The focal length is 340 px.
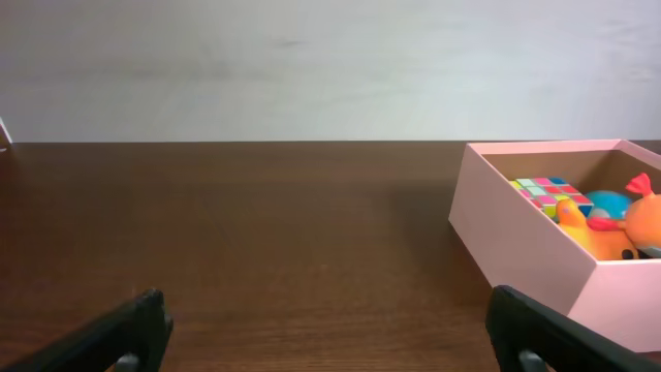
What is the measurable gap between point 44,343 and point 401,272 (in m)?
0.313

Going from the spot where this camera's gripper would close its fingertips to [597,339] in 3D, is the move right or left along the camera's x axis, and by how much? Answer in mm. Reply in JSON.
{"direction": "right", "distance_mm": 52}

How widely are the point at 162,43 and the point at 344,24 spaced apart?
0.973 ft

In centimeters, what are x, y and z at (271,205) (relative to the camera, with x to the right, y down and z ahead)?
(-7.8, 2.4, 44.1)

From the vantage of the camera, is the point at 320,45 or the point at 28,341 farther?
the point at 320,45

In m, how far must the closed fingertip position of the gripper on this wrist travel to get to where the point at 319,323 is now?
0.209

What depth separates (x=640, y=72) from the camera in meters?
0.588

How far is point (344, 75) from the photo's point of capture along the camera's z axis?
576 mm

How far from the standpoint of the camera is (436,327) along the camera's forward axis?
0.285m

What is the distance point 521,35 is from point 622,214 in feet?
1.167

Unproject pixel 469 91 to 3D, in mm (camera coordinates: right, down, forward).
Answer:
(247, -170, 595)

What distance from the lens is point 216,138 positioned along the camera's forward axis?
624 mm

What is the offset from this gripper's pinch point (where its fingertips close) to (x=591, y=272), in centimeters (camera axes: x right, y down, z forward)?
(16.5, 2.0, 11.4)

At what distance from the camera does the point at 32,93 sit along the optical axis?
0.573 meters

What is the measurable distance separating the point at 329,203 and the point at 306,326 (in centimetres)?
19.0

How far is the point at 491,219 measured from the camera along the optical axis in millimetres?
323

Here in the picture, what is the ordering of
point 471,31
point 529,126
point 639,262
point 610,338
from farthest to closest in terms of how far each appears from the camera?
point 529,126 > point 471,31 > point 610,338 > point 639,262

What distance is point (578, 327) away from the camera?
68mm

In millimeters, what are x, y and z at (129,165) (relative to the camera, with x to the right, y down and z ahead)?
(-323, -34, 534)

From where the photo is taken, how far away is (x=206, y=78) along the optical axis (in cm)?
57.0

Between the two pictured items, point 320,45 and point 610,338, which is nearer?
point 610,338

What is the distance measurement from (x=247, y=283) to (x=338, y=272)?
90 millimetres

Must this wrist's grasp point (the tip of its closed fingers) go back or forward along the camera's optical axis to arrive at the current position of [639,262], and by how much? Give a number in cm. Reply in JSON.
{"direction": "forward", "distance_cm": 11.2}

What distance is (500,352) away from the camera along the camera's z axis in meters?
0.090

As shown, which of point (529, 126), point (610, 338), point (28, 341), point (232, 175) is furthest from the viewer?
point (529, 126)

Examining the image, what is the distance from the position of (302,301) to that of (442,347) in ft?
0.411

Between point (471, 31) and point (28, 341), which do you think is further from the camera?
point (471, 31)
